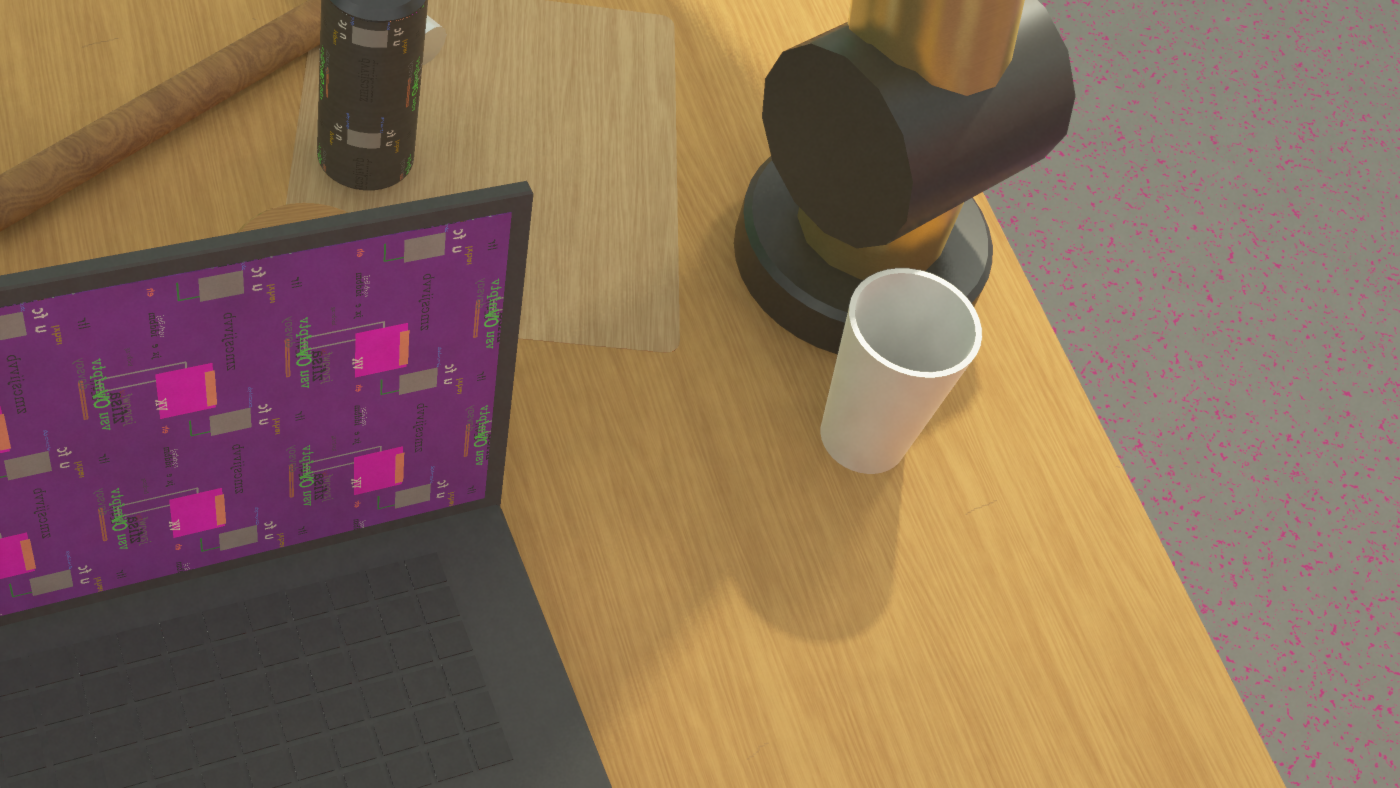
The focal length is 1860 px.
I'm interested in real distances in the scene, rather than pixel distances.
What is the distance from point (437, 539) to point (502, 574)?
3.6 cm

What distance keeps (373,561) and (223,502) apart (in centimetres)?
8.5

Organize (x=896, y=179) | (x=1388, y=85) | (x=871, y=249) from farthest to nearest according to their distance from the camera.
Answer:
(x=1388, y=85)
(x=871, y=249)
(x=896, y=179)

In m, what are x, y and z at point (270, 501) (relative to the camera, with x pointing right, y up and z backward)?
(-0.192, -0.048, -0.832)

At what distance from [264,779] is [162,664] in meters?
0.07

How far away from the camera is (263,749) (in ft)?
2.66

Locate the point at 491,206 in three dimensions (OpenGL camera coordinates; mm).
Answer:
(-84, 76, -748)

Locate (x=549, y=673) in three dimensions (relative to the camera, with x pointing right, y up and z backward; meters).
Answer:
(-0.069, -0.129, -0.858)

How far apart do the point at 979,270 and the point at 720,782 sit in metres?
0.33

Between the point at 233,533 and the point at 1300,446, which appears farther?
the point at 1300,446

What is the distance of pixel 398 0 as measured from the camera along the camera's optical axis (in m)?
0.92

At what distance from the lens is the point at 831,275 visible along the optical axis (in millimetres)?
1001

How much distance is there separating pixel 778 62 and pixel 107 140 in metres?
0.36

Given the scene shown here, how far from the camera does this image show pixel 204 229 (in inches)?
38.77

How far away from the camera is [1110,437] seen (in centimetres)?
195.8

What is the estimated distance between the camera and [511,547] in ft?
2.93

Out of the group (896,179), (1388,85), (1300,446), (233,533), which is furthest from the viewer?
(1388,85)

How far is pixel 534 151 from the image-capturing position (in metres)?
1.06

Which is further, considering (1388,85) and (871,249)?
(1388,85)

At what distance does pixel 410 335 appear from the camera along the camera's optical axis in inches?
30.96

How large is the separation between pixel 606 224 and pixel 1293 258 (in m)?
1.35

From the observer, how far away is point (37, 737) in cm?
79.4

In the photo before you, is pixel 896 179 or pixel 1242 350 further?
pixel 1242 350
